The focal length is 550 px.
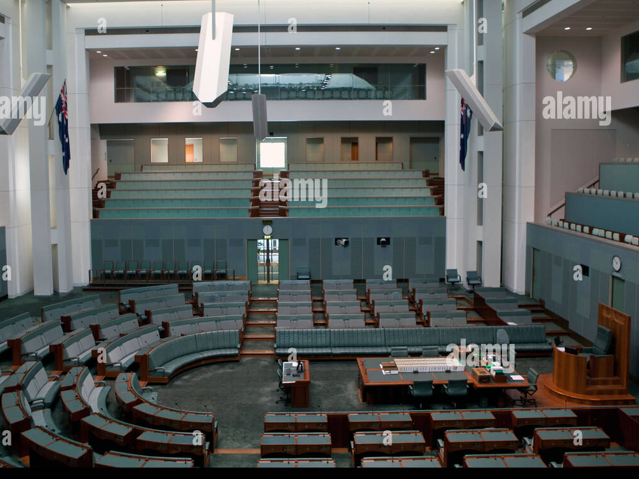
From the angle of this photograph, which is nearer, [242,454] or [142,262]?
[242,454]

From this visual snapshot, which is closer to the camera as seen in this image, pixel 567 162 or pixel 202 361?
pixel 202 361

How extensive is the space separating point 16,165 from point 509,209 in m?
16.3

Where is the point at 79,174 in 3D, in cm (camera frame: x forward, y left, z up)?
(1943, 863, 235)

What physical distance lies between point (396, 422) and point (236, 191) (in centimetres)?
1552

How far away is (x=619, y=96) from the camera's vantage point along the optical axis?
58.0 ft

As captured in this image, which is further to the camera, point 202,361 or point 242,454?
point 202,361

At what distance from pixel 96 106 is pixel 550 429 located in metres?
21.9

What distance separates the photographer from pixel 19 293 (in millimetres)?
18188

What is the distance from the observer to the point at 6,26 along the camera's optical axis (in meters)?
16.9

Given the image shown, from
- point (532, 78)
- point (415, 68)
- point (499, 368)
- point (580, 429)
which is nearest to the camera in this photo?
point (580, 429)

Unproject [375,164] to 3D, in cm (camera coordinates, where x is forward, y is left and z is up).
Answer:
(2575, -261, 349)

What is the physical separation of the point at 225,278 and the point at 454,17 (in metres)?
12.5

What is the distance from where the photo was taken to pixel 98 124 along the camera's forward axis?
24887 mm

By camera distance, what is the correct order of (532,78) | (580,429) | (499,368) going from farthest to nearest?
(532,78) > (499,368) > (580,429)

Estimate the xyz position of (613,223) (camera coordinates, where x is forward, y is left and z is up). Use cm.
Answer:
(1429, -740, 41)

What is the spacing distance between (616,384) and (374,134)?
17.5 meters

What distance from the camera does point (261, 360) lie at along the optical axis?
1305cm

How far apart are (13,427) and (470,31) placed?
17.6 meters

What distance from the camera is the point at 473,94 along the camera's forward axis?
27.2 ft

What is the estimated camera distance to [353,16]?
63.4ft

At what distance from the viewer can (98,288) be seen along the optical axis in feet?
64.5

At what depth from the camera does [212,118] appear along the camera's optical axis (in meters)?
22.3
